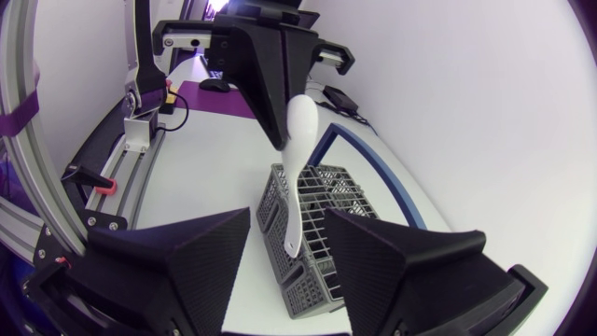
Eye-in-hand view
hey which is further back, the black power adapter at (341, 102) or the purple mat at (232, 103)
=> the black power adapter
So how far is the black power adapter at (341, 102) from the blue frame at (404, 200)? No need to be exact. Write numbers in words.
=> ninety-five centimetres
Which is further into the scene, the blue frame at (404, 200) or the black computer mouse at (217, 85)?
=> the black computer mouse
